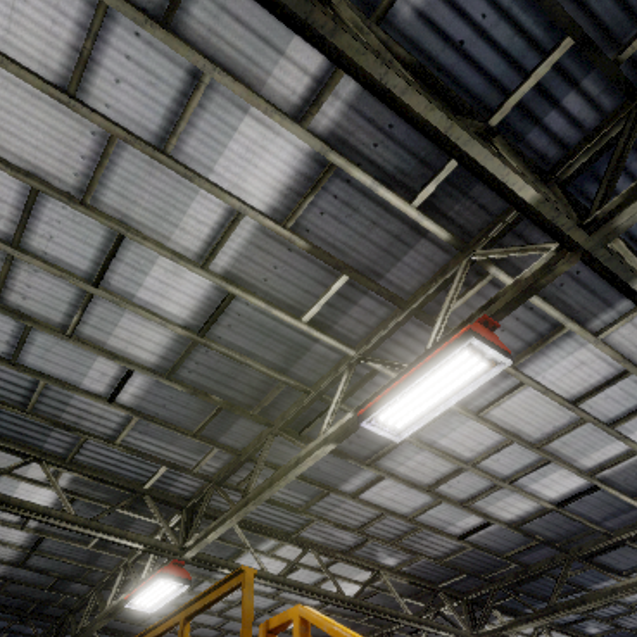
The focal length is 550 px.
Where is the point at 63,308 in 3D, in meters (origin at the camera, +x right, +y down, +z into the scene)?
(-3.22, -0.11, 6.72)

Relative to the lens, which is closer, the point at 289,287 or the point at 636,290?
the point at 636,290

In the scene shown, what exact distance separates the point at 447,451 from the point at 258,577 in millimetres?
4164

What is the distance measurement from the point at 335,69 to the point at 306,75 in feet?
0.85

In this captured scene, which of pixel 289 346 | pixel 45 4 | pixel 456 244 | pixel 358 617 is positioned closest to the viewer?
pixel 45 4

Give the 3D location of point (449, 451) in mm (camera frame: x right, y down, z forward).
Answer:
(2119, 2241, 9133)

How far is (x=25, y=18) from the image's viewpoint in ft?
15.8

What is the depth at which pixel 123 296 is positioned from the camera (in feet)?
21.9

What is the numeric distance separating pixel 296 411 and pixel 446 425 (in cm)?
242

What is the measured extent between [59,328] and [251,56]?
13.2 ft

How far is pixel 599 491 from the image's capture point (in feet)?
33.3

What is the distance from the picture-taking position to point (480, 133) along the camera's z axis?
5.42 metres

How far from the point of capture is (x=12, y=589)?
39.8ft

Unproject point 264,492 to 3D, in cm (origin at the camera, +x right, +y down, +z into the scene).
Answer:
(-78, 252, 760)

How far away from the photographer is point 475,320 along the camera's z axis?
5883mm

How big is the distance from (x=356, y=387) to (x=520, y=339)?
2.21 metres

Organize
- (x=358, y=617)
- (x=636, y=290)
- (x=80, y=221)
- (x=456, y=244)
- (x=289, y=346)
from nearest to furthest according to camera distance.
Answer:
(x=636, y=290), (x=80, y=221), (x=456, y=244), (x=289, y=346), (x=358, y=617)

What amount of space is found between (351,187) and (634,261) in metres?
3.08

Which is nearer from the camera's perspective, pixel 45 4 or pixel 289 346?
pixel 45 4

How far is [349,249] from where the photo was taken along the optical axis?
649 centimetres

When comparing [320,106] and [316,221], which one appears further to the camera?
[316,221]

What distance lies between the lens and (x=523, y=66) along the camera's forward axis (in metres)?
5.44

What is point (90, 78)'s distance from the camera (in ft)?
16.9
